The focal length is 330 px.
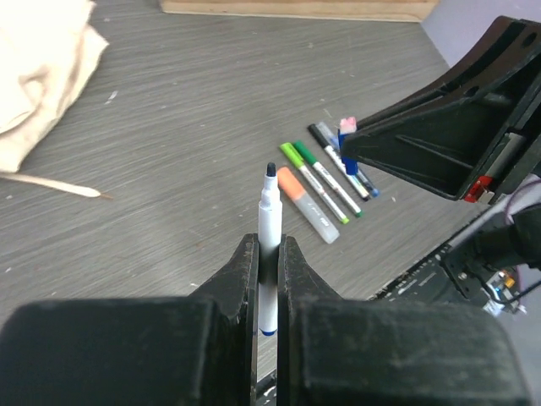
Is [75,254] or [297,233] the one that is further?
[297,233]

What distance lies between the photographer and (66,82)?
13.94 inches

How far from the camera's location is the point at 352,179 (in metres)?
0.488

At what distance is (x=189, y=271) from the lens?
36.7 cm

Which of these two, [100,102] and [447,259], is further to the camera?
[447,259]

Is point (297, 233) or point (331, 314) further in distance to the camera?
point (297, 233)

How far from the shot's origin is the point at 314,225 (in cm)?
43.7

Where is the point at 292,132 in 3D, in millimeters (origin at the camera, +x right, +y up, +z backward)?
(31, 106, -487)

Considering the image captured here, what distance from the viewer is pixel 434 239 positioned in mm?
517

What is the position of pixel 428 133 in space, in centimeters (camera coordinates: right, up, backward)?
(9.7, 4.4, -20.3)

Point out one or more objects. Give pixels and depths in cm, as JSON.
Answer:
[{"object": "white pen", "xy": [270, 207], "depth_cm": 12.1}]

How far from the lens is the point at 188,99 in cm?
44.3

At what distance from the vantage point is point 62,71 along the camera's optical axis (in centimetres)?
35.2

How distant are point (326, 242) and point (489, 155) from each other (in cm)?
26.7

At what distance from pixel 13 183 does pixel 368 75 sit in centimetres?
55.3

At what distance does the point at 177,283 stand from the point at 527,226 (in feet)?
1.516

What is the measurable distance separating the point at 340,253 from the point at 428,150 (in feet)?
0.856

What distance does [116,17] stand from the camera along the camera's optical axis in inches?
17.54
